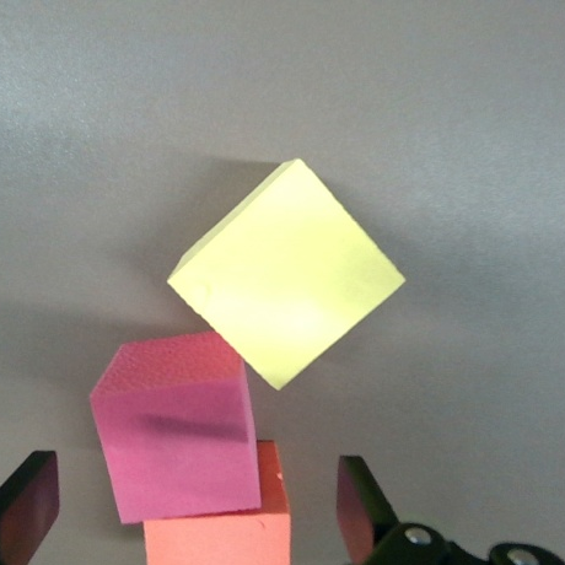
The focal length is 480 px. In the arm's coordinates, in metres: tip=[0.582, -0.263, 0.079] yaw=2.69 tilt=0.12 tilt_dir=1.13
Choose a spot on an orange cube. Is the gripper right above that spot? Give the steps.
Orange cube: at (233, 549)
Spot straight below the gripper: (202, 445)
Error right in the picture: about 0.011 m
Error up in the picture: about -0.051 m
Picture right, in the arm's axes = (cos(yaw), sin(yaw)) = (cos(2.69), sin(2.69)) = (-0.900, 0.436)
Picture up, in the arm's axes = (-sin(yaw), cos(yaw)) = (-0.436, -0.900)
Move = error right * picture right + error up * picture up = 0.011 * (-0.900, 0.436) + (-0.051) * (-0.436, -0.900) = (0.012, 0.051) m
Target = tip + move = (0.582, -0.263) + (0.012, 0.051) = (0.594, -0.212) m
Distance to move = sqrt(0.012^2 + 0.051^2) = 0.052 m
Lined up (within 0.02 m)? 0.052 >= 0.02, so no
